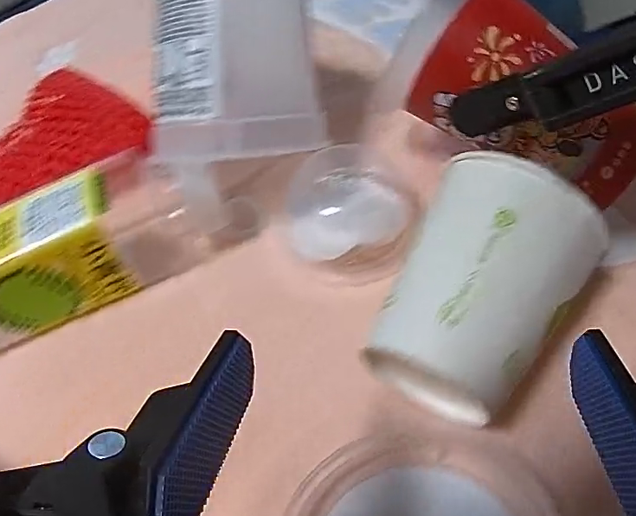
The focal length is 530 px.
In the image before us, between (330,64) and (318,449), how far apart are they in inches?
9.61

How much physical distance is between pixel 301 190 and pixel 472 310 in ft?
0.434

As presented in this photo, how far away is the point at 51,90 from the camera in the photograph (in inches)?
12.34

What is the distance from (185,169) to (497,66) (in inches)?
5.55

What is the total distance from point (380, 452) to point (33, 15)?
1.718 feet

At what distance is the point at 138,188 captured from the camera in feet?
0.724

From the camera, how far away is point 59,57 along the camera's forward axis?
0.399 m

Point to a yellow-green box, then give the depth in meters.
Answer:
(21, 270), 0.205 meters

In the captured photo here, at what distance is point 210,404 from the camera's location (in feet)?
0.319

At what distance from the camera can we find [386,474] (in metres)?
0.188

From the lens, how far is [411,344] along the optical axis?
0.163 m

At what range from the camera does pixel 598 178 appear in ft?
0.651

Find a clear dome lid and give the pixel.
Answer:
[345,210]

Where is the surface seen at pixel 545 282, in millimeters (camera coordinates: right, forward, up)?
(76, 168, -9)

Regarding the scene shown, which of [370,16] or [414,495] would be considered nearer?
[414,495]

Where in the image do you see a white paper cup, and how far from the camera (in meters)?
(488, 279), 0.165 meters

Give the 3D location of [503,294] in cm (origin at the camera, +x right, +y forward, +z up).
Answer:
(5.9, 16.4, -1.2)

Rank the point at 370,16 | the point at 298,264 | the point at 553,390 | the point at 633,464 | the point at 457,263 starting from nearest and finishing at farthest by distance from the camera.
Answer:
the point at 633,464 < the point at 457,263 < the point at 553,390 < the point at 298,264 < the point at 370,16

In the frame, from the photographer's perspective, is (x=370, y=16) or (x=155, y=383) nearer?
(x=155, y=383)

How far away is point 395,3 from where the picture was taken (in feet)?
1.243
